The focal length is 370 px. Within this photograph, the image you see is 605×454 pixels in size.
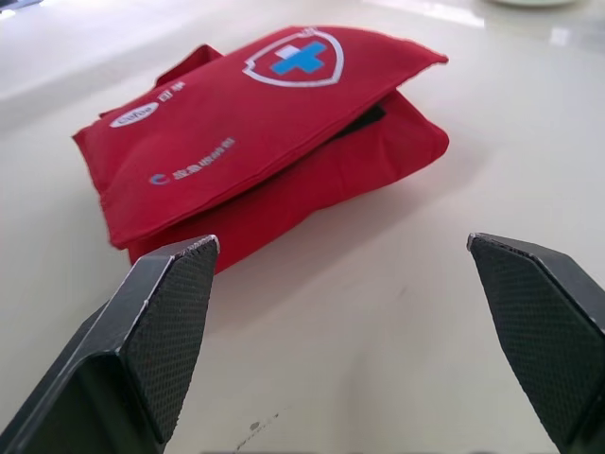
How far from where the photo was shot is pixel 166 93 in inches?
9.28

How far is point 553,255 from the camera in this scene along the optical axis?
76 millimetres

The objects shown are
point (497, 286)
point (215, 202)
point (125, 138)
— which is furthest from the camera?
point (125, 138)

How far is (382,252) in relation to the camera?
7.78 inches

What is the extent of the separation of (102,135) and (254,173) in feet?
0.397

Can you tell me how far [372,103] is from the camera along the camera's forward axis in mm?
186

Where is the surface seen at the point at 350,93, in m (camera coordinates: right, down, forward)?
(0.024, -0.069, 0.190)

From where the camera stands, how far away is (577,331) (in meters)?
0.062

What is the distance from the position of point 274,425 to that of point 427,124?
168mm

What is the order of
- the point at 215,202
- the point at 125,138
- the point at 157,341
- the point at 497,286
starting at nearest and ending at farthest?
the point at 157,341, the point at 497,286, the point at 215,202, the point at 125,138

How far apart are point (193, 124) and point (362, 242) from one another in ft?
0.379

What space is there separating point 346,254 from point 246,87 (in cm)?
11.3

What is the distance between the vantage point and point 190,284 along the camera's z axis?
0.081 m

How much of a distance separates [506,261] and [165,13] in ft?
1.859

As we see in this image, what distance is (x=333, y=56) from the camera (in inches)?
8.38

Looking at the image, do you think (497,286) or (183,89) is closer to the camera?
(497,286)

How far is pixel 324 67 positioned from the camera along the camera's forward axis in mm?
208

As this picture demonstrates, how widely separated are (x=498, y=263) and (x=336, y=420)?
0.093 m

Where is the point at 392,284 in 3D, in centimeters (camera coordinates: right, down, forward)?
(4.4, 2.9, 18.1)

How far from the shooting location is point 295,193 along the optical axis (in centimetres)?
18.5

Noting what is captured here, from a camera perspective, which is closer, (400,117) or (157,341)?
(157,341)

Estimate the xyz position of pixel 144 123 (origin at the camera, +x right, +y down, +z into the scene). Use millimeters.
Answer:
(-96, -62, 220)
